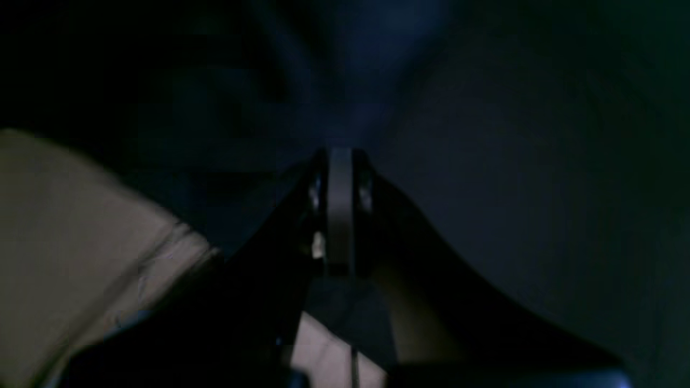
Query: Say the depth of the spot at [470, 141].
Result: Somewhere near 0.191 m.
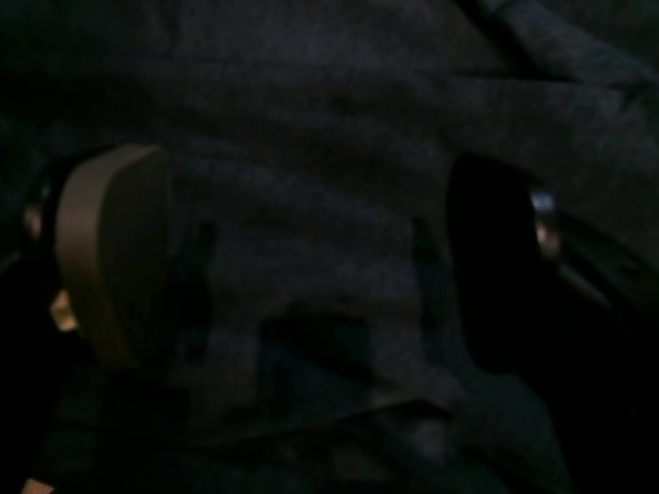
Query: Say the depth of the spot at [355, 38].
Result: Somewhere near 0.163 m.
